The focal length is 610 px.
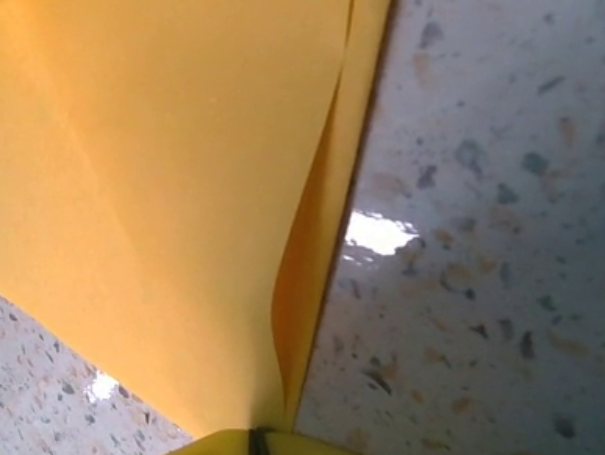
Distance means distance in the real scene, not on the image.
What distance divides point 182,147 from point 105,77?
0.017 metres

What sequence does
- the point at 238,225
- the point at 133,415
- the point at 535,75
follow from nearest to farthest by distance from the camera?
the point at 535,75
the point at 238,225
the point at 133,415

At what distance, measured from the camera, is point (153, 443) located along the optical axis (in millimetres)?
111

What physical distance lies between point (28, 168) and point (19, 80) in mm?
16

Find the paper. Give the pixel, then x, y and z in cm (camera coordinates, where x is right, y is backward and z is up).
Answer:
(171, 150), at (-1.8, -8.3, 1.0)

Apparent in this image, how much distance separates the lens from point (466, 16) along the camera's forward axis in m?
0.057

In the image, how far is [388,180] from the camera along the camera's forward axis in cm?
6.6

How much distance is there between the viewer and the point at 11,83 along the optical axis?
4.01 inches

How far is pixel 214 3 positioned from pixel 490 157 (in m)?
0.036

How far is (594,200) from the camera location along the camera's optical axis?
5.5cm

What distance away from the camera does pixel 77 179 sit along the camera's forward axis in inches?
3.88

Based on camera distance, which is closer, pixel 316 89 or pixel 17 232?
pixel 316 89

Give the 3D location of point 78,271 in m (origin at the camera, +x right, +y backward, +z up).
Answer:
(-0.040, -0.107, -0.008)

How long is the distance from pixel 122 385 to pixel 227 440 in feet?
0.119

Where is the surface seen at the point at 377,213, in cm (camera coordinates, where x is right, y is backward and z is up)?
(0.8, -6.8, 0.2)

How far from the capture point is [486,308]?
0.065 metres

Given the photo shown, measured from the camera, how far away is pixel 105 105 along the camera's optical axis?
0.290ft

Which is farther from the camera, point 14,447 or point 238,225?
point 14,447
